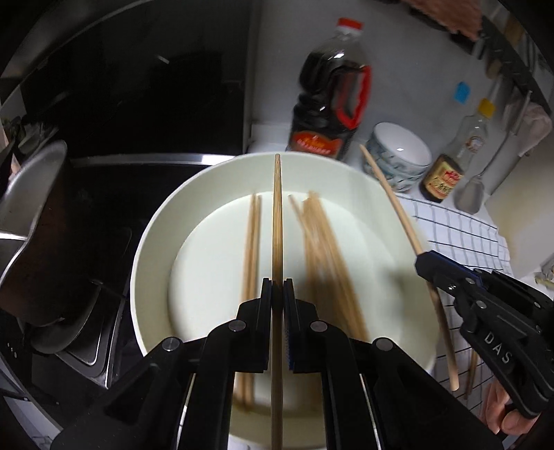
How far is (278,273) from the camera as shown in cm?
13.3

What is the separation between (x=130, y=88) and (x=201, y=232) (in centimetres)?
27.0

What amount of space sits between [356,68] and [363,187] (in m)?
0.156

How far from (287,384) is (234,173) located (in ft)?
0.736

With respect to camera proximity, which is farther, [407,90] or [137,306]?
[407,90]

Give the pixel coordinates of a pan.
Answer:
(31, 208)

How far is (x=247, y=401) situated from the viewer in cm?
13.7

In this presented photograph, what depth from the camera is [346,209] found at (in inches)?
10.80

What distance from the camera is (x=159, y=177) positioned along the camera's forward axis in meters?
0.311

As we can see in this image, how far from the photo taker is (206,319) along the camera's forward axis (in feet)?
0.589

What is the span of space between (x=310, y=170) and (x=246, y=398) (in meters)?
0.256

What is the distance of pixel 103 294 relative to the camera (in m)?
0.160

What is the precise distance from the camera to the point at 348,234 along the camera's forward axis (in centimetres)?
25.5

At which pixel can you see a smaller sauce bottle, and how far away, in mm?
[450, 173], 292 mm

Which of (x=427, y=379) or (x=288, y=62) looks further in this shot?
(x=288, y=62)

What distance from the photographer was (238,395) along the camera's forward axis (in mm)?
140

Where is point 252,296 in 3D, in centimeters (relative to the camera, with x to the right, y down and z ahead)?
(-2.3, 6.2, 19.7)

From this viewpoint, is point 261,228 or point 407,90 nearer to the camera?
point 261,228

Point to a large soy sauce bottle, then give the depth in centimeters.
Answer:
(329, 100), 23.7 centimeters

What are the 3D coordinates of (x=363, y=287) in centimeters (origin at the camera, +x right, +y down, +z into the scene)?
(9.6, 6.2, 21.7)

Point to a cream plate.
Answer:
(149, 242)

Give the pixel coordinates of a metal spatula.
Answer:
(471, 194)
